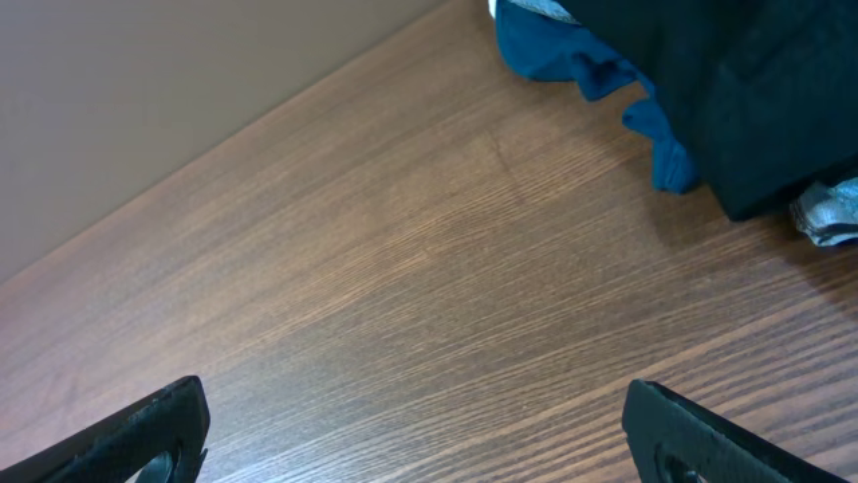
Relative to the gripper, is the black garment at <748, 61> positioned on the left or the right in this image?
right
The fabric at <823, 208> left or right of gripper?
right
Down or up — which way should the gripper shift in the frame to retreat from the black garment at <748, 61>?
down
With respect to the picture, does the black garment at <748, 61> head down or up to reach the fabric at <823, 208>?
down
